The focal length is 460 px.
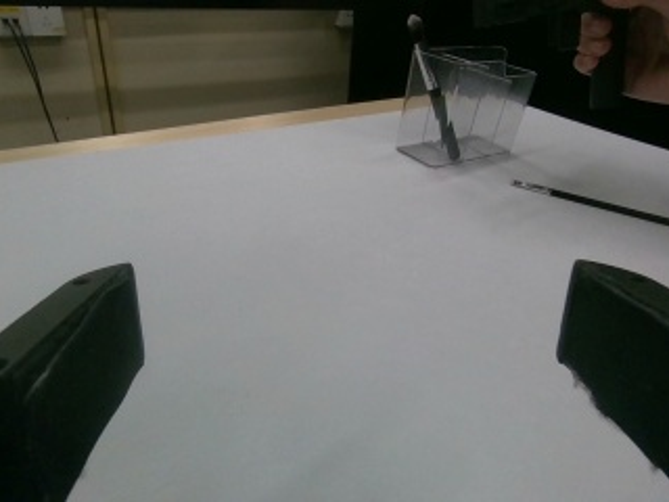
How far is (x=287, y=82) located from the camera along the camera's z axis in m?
1.720

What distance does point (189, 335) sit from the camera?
0.232m

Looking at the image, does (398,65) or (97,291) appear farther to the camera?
(398,65)

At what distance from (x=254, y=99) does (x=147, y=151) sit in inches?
53.04

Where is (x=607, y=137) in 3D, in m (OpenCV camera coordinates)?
(0.346, -0.145, 0.597)

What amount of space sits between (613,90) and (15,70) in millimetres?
1383

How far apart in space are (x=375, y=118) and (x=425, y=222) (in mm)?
253

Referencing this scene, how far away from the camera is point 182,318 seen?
0.241m

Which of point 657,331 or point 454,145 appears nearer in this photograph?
point 657,331

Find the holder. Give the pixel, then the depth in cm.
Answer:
(463,111), 43.6 cm

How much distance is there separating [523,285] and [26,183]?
1.236 feet

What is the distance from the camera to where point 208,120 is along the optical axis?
5.279 feet

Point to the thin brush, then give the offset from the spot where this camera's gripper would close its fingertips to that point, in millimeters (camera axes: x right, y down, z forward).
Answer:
(603, 206), offset (235, -48, 303)

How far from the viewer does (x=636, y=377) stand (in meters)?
0.075

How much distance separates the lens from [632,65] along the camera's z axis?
0.399 metres

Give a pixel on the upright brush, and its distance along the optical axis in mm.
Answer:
[431,88], 426 mm

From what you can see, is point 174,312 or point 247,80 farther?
point 247,80

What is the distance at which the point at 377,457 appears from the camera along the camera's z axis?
7.45 inches

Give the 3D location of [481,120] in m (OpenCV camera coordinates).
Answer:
(0.145, -0.130, 0.459)

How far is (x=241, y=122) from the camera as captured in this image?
0.571 m
